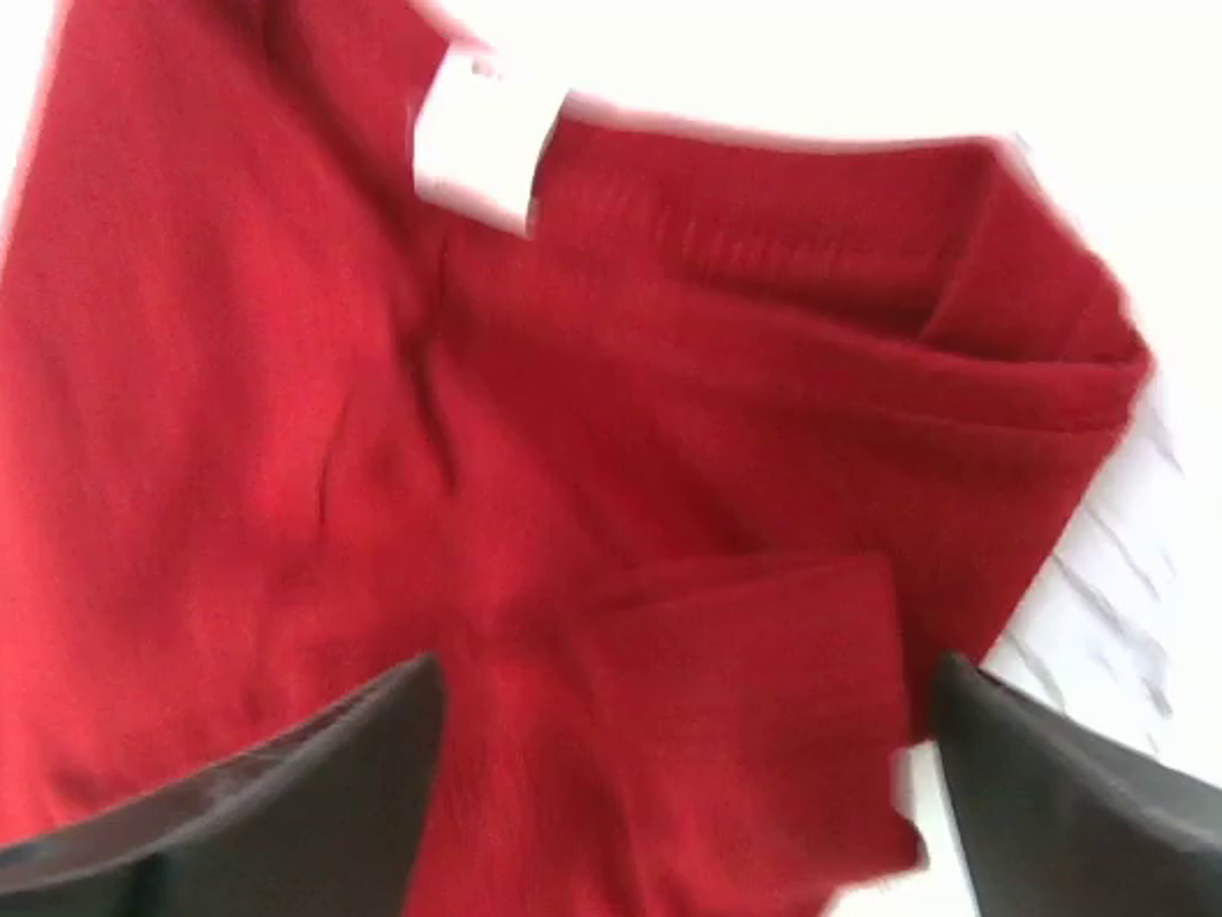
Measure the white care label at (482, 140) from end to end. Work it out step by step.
True size ≈ 2.7 cm
Edge pixels: (460, 208), (507, 68)
Size in the image = sqrt((507 - 460)^2 + (208 - 68)^2) = 148 px
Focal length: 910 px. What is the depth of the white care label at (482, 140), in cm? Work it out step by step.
Distance from the camera = focal length * true size / size in the image = 910 * 2.7 / 148 = 16.6 cm
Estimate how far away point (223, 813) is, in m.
0.085
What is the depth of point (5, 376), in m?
0.210
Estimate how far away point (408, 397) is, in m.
0.178
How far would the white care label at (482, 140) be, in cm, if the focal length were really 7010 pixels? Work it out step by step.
Distance from the camera = focal length * true size / size in the image = 7010 * 2.7 / 148 = 127.9 cm
